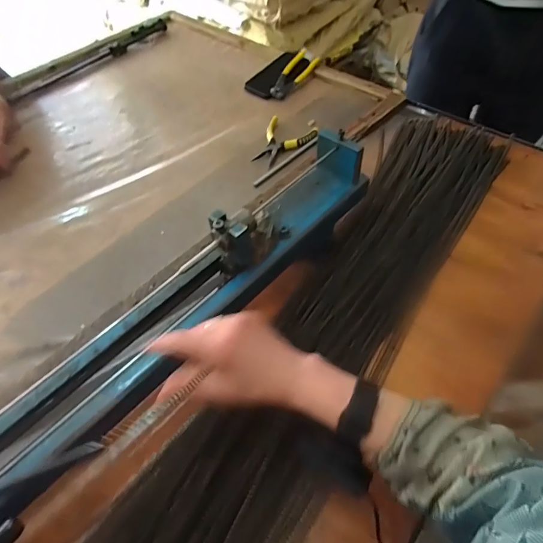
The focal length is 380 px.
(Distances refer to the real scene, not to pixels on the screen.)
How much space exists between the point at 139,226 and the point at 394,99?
1.886ft

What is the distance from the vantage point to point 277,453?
1.338ft

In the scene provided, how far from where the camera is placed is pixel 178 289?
0.470 meters

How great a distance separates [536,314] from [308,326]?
0.311m

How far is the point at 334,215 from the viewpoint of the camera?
553mm

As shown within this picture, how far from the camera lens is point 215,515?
0.379 metres

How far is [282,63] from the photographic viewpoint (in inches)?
35.85

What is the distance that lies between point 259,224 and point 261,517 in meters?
0.325

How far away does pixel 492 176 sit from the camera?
67.4 centimetres

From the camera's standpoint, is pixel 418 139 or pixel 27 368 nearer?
pixel 27 368

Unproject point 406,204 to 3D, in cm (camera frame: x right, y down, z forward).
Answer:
(21.7, -10.8, 61.3)

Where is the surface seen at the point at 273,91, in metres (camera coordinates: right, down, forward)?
(0.005, -0.415, 0.881)

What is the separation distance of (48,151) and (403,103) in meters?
0.743

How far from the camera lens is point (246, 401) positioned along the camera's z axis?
33.6 centimetres

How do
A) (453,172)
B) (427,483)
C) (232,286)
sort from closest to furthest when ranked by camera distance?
(427,483)
(232,286)
(453,172)

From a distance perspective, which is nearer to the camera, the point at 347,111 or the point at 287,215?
the point at 287,215

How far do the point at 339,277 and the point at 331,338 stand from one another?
0.102m

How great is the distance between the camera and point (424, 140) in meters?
0.703

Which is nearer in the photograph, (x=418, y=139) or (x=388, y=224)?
(x=388, y=224)

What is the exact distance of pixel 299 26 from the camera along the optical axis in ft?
5.703

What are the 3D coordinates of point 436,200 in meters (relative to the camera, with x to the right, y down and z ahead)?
(0.267, -0.115, 0.619)

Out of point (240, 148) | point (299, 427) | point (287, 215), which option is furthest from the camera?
point (240, 148)

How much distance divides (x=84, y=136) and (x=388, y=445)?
0.816 metres
